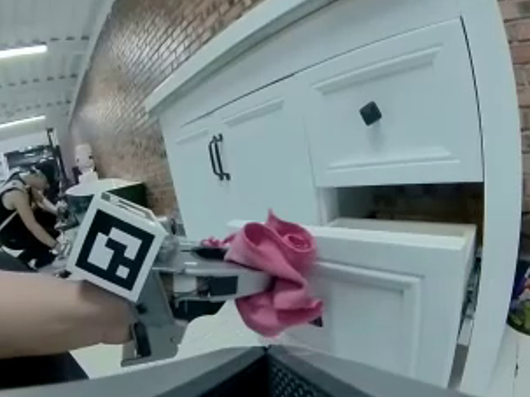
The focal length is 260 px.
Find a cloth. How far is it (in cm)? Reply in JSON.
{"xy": [271, 271], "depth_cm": 25.3}
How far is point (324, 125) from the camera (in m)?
0.46
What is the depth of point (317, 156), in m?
0.49
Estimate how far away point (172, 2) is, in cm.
143.7
